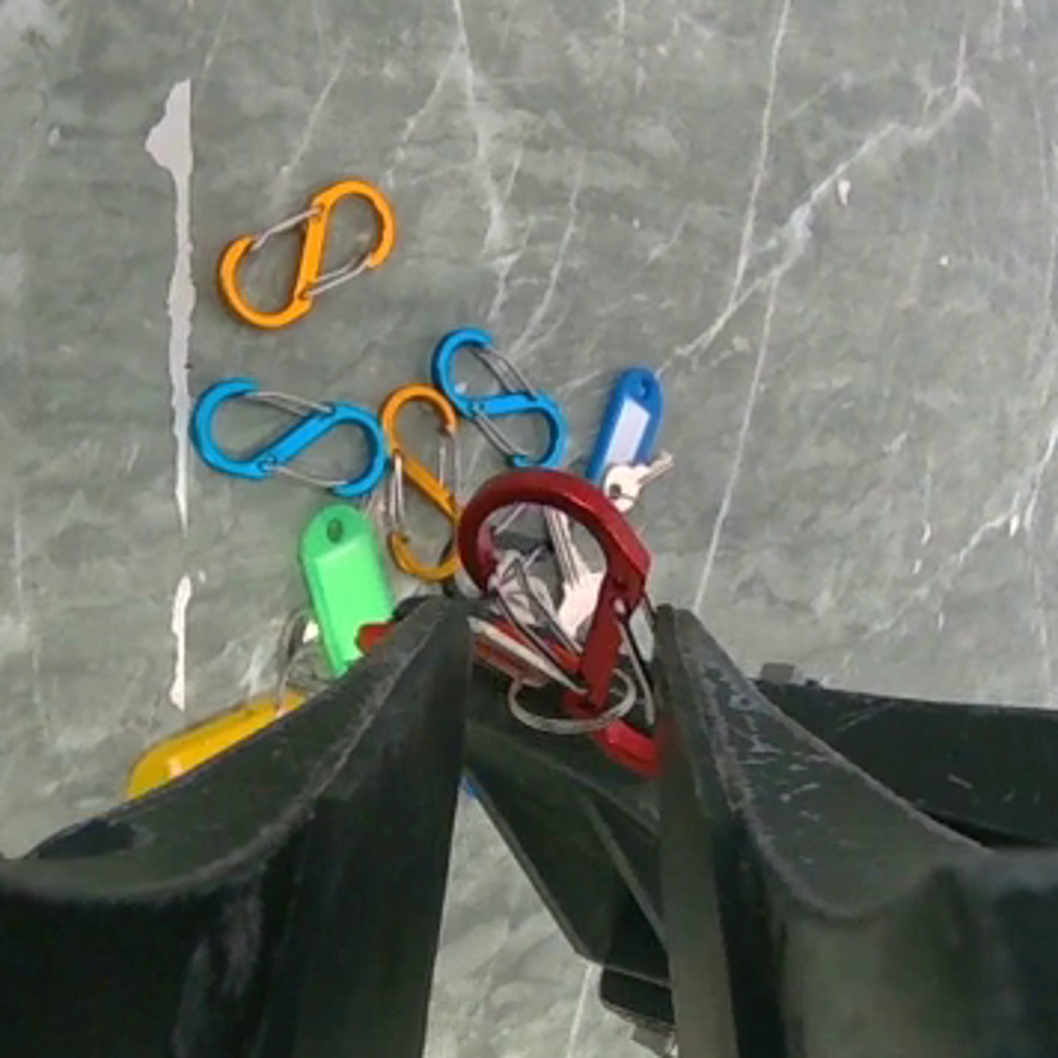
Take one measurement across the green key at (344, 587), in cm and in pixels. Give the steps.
Real span ≈ 2.0 cm
Opposite edges: (309, 597), (384, 578)
Span in the image = √((384 - 309)² + (597 - 578)²) = 77 px
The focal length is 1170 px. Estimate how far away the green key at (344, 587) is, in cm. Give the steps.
Distance from the camera = focal length · real span / span in the image = 1170 · 2.0 / 77 = 30.4 cm
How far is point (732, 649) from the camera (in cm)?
40.6
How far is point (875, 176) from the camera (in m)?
0.46
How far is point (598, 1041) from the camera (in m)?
0.37
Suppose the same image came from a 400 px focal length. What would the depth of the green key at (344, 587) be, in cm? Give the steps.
Distance from the camera = focal length · real span / span in the image = 400 · 2.0 / 77 = 10.4 cm
